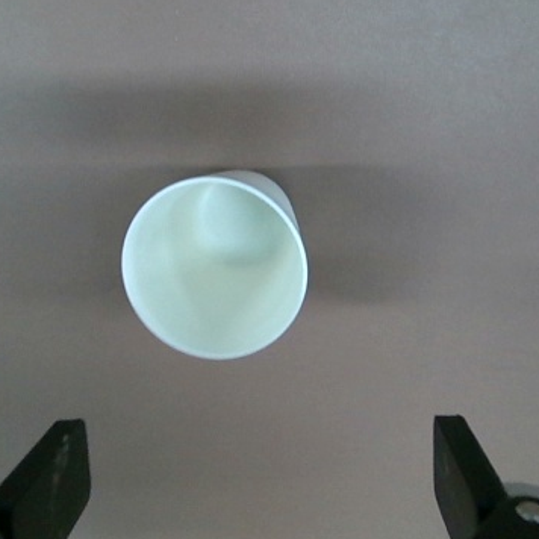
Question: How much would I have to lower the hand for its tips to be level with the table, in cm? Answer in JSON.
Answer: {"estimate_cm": 15.5}

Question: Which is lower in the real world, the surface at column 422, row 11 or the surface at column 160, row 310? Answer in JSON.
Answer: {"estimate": "surface at column 422, row 11"}

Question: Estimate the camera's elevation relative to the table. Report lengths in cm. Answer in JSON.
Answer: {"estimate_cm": 30.0}

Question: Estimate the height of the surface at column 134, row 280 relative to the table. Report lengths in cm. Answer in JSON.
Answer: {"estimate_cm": 7.5}

